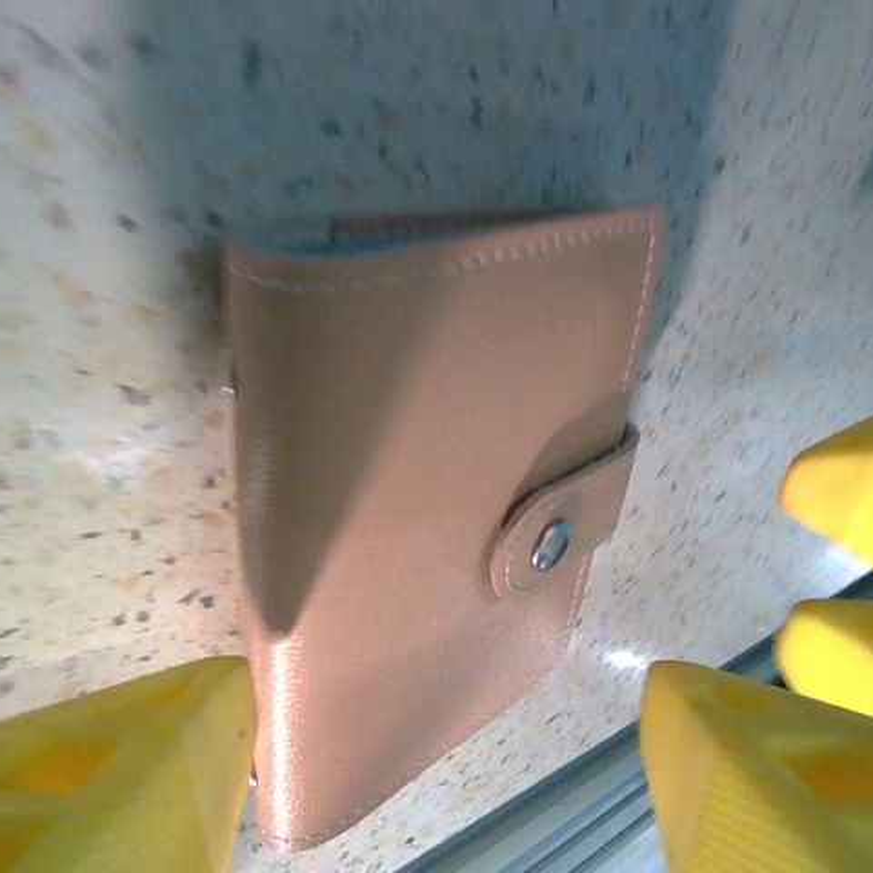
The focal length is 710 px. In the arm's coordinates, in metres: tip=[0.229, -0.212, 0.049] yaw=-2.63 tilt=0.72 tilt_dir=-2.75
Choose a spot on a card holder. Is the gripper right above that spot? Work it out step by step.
Card holder: at (439, 368)
Where the gripper would land: (368, 620)
Offset right in the image ≈ 0.013 m
Offset up in the image ≈ 0.039 m
Image right, in the arm's axes = (cos(yaw), sin(yaw)) = (cos(-2.63), sin(-2.63)) = (-0.872, -0.490)
Image up, in the arm's axes = (-sin(yaw), cos(yaw)) = (0.490, -0.872)
Move = offset right × image right + offset up × image up = 0.013 × (-0.872, -0.490) + 0.039 × (0.490, -0.872) = (0.008, -0.040) m
New position = tip + move = (0.229, -0.212) + (0.008, -0.040) = (0.237, -0.252) m
Length of the move = √(0.008² + (-0.040)²) = 0.041 m
Lined up (within 0.02 m)? 0.041 ≥ 0.02, so no
